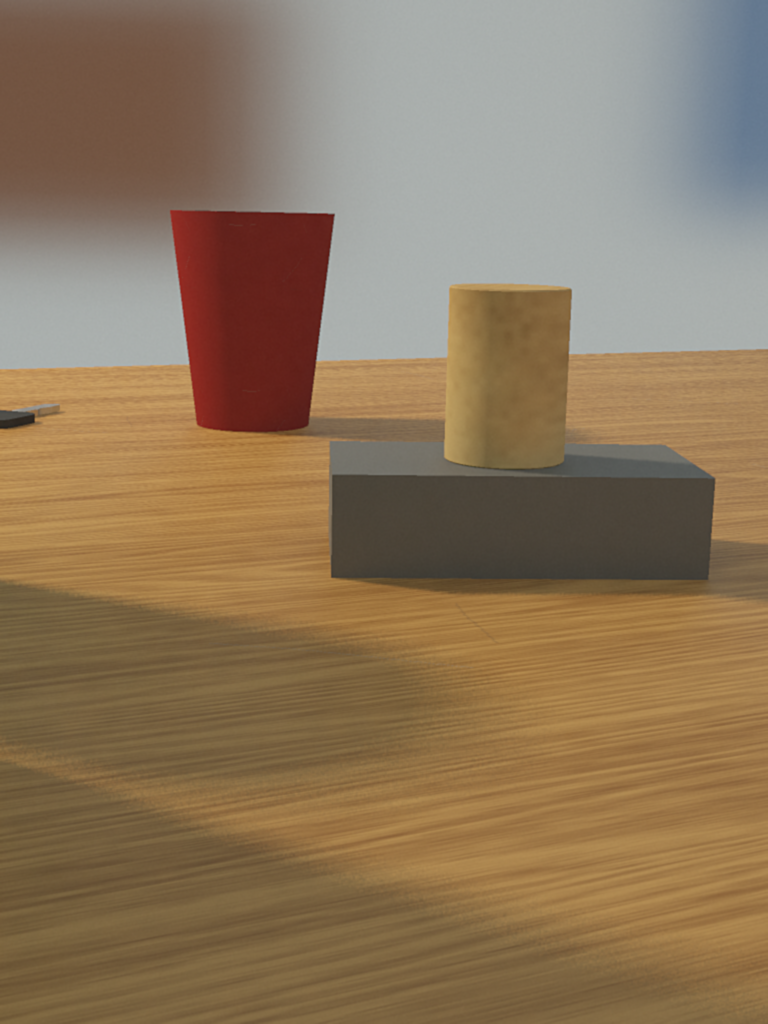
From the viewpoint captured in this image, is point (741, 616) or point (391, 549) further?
point (391, 549)

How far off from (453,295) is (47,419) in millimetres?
279

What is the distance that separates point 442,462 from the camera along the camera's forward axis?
349 millimetres

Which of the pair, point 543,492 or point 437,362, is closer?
point 543,492

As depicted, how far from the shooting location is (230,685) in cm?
25.9

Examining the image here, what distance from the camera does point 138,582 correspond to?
1.077 feet

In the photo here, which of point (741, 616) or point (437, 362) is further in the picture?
point (437, 362)

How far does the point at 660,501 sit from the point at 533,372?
0.143ft

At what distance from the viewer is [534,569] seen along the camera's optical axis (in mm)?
338

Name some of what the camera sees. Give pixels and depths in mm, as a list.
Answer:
- cup (252, 313): 535 mm
- cylinder (507, 375): 335 mm

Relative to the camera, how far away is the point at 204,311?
541 millimetres

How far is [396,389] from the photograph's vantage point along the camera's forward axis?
69.3cm

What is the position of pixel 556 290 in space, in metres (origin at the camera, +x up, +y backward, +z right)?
(0.053, -0.335, 0.041)

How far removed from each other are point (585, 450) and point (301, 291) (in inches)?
7.98

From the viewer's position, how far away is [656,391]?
706mm

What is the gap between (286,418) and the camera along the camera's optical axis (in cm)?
55.4

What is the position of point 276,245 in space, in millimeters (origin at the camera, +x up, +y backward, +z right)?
(101, -529, -41)

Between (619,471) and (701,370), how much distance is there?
0.487 meters
